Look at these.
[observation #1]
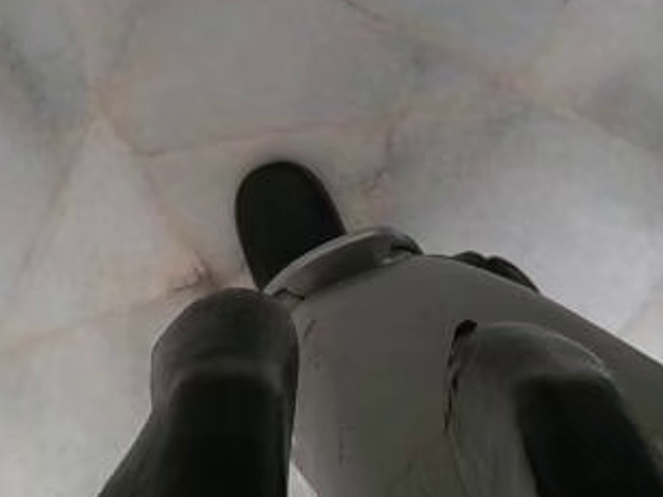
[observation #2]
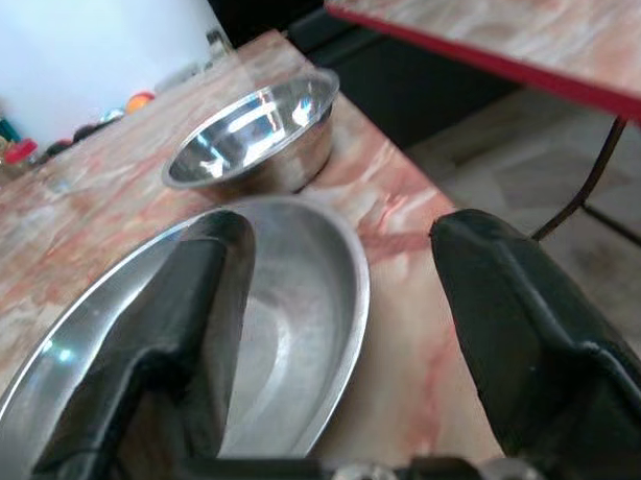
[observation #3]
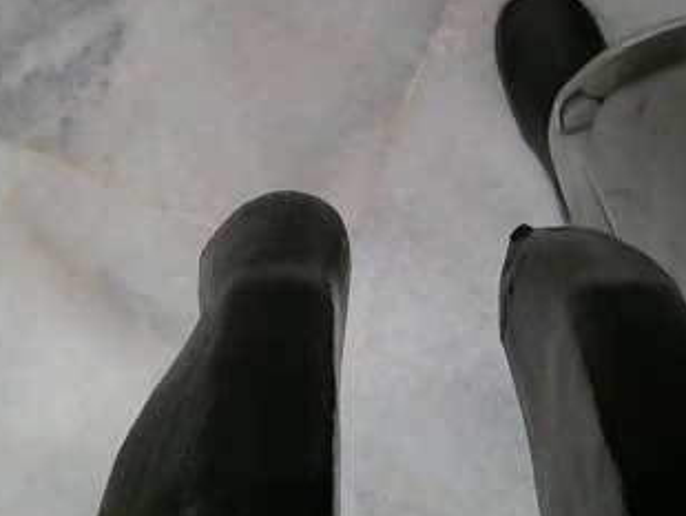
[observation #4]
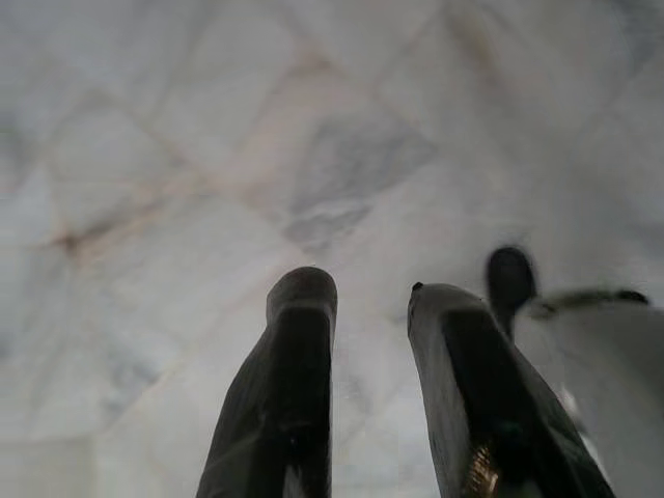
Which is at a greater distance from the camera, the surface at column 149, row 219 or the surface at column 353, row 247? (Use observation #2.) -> The surface at column 149, row 219
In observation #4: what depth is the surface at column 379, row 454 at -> Around 64.2 cm
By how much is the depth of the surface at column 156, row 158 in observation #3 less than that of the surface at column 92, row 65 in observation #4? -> 18.7 cm
